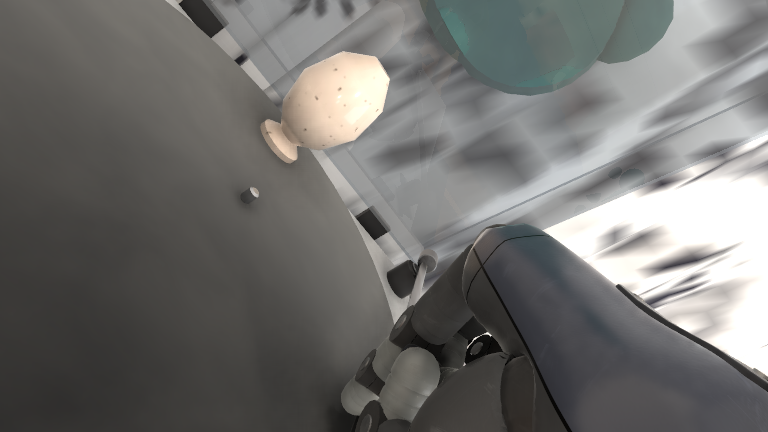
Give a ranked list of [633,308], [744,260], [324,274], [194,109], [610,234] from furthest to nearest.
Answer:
[744,260] → [610,234] → [324,274] → [194,109] → [633,308]

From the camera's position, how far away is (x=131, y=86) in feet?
0.609

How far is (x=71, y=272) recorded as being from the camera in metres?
0.116

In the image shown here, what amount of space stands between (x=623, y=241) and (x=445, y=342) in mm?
446

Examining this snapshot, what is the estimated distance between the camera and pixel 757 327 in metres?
0.572

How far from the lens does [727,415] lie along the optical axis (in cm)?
6.4

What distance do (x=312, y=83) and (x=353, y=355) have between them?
6.12 inches

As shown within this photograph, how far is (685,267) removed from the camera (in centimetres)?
51.0

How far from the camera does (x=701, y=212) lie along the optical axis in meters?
0.500

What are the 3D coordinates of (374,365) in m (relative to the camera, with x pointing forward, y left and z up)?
(0.167, 0.004, -0.056)

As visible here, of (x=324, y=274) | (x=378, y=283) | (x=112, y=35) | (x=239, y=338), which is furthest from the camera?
(x=378, y=283)

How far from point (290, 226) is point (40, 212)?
0.438 ft

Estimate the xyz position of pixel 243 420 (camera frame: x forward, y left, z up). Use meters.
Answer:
(0.140, 0.044, -0.065)

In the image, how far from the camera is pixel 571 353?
8.3 centimetres

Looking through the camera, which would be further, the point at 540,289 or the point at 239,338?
the point at 239,338

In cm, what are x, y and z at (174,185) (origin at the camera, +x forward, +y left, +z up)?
(17.5, 8.2, 1.2)

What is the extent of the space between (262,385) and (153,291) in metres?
0.050

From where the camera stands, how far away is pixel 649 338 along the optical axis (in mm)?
80

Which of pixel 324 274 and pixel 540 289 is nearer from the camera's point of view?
pixel 540 289

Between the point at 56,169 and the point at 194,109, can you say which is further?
the point at 194,109

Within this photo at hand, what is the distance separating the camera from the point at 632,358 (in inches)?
2.95

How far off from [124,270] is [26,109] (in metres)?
0.056

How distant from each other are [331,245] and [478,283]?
0.170 metres
